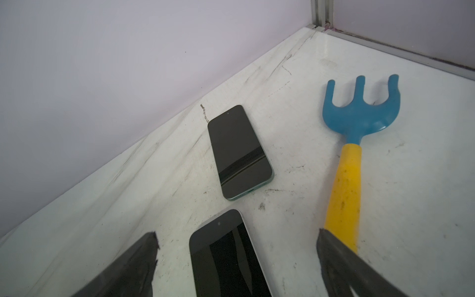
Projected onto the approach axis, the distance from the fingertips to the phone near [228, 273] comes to 3.1 cm.
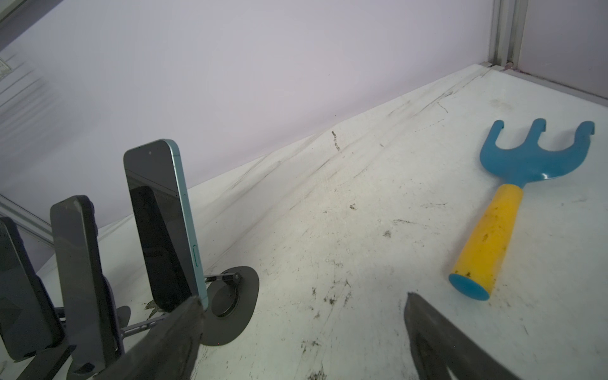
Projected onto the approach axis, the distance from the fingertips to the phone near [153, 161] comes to 11.0 cm.
